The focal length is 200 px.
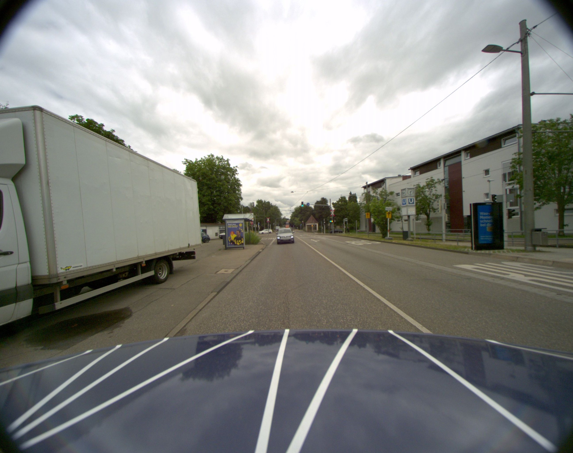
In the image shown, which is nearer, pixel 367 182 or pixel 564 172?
pixel 564 172

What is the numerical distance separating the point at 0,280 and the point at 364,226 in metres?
56.4

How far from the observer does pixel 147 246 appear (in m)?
5.01

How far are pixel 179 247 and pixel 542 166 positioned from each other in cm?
2628

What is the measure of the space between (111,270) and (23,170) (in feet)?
6.57

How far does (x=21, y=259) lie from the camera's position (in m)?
2.85

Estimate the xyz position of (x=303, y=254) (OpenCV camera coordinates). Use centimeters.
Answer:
(100, 164, 1276)

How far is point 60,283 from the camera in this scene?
3.08 metres

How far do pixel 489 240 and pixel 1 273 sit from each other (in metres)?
16.0

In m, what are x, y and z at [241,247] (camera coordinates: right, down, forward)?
(-3.46, 1.42, 15.02)

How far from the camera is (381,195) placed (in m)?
39.7

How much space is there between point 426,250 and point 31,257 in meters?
15.7

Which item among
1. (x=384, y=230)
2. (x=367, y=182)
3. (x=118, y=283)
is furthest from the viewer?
(x=367, y=182)

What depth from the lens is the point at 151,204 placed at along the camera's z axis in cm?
528

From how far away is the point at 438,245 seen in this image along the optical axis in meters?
14.5

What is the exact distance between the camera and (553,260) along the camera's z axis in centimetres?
754

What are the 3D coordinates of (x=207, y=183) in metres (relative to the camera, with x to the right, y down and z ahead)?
(-14.70, -8.40, 37.11)

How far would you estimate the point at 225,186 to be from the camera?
3800 centimetres

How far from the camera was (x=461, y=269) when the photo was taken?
24.7 ft

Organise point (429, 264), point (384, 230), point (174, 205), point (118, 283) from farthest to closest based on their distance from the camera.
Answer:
point (384, 230) > point (429, 264) > point (174, 205) > point (118, 283)

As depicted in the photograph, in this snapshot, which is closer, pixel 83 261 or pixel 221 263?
pixel 83 261

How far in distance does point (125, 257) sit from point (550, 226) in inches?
1228
